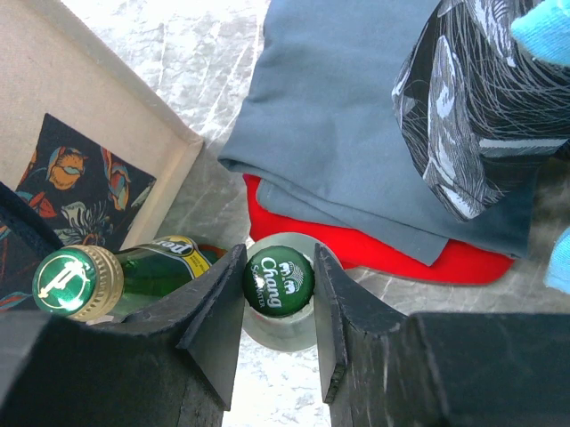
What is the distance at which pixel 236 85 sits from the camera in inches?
13.63

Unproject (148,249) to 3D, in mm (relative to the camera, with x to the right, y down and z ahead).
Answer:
(-72, 19, 175)

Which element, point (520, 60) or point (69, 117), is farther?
point (69, 117)

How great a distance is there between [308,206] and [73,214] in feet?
0.509

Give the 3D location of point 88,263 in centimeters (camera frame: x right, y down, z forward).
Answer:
(-7.3, 1.9, 12.4)

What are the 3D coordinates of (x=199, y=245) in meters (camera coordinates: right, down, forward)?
(-0.055, 0.021, 0.212)

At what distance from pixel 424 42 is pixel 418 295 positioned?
0.196 meters

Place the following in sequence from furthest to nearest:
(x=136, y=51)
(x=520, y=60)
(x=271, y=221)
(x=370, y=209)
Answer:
(x=136, y=51), (x=271, y=221), (x=370, y=209), (x=520, y=60)

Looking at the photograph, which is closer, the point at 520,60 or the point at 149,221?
the point at 520,60

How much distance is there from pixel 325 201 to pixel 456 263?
0.351 ft

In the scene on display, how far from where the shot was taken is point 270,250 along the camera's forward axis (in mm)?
125

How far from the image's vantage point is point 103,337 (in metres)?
0.033

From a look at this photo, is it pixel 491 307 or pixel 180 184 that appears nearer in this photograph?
pixel 491 307

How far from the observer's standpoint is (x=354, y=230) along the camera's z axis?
0.262 meters

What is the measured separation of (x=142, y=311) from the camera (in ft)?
0.257

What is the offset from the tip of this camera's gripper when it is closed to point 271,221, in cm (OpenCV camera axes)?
(-1.1, -1.0, 12.7)

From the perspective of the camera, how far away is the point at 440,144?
161mm

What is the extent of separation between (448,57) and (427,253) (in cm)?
14.5

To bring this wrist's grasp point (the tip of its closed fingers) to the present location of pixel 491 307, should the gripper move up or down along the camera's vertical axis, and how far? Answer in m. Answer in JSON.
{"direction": "down", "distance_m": 0.058}

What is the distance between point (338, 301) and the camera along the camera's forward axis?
0.280 feet

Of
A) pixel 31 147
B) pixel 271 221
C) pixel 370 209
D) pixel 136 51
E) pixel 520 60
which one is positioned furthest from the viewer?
pixel 136 51

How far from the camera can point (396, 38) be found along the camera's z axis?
272 millimetres

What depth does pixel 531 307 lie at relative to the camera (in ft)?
0.901

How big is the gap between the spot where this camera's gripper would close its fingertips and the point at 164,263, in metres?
0.062

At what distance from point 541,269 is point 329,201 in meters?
0.182

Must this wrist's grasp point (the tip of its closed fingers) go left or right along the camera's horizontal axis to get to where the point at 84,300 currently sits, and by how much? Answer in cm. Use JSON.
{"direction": "left", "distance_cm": 6.8}

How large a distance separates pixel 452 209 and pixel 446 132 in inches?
1.71
